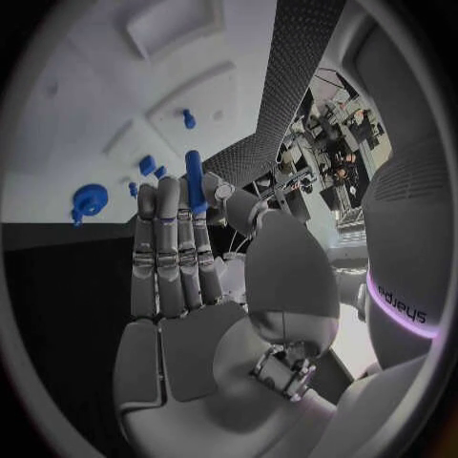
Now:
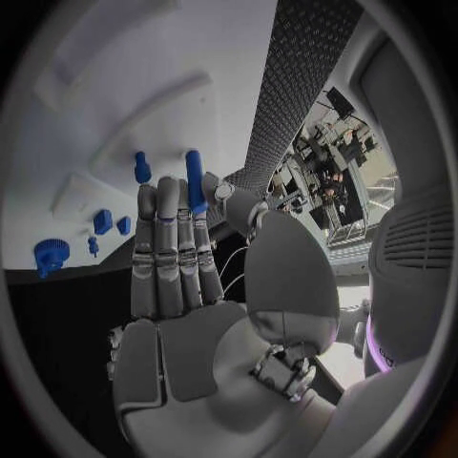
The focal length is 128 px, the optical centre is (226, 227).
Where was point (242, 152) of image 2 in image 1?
[254, 118]
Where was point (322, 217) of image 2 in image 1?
[332, 197]
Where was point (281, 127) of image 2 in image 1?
[285, 99]
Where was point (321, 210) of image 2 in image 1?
[331, 191]
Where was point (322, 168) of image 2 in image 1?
[333, 148]
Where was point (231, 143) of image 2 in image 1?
[246, 110]
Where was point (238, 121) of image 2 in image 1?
[251, 93]
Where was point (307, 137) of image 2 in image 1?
[318, 116]
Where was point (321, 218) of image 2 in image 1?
[331, 198]
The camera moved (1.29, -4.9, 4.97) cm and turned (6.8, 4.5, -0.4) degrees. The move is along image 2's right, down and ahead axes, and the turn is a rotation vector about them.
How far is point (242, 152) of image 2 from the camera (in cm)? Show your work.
Match in image 1: (254, 118)
Lens distortion: too large to triangulate
Depth by eye ≈ 17.9 cm
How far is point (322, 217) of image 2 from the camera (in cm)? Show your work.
Match in image 1: (332, 197)
Lens distortion: too large to triangulate
Depth by eye ≈ 230.8 cm
